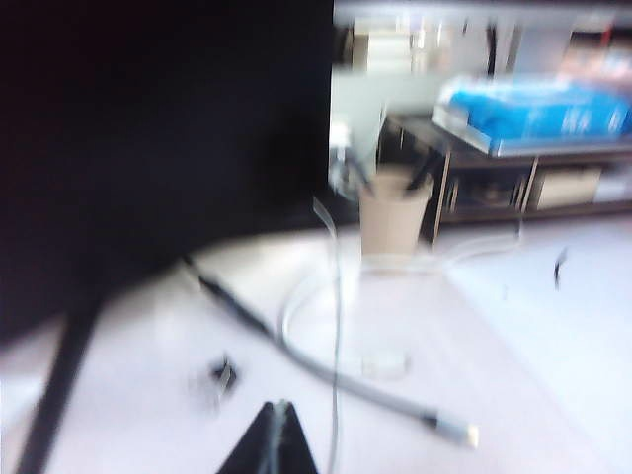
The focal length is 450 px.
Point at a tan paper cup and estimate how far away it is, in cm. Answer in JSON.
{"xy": [391, 216], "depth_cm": 43.3}
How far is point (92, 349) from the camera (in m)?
0.365
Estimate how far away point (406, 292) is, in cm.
44.6
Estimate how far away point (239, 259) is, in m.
0.494
